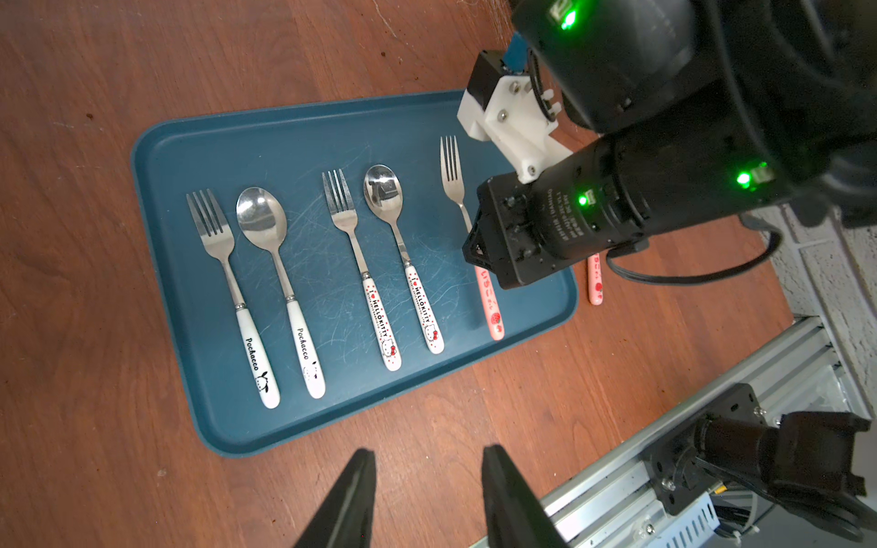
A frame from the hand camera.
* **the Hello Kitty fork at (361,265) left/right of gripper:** Left.
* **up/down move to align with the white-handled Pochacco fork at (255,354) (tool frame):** Down 2.9 inches.
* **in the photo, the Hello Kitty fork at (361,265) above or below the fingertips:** Above.
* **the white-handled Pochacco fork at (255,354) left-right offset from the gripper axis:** Left 5.6 inches.
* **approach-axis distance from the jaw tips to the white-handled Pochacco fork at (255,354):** 5.2 inches.
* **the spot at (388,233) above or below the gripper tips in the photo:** Above.
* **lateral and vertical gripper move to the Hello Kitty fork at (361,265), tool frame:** Left 2.6 inches / down 1.2 inches.
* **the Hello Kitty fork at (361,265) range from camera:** 11.2 inches.
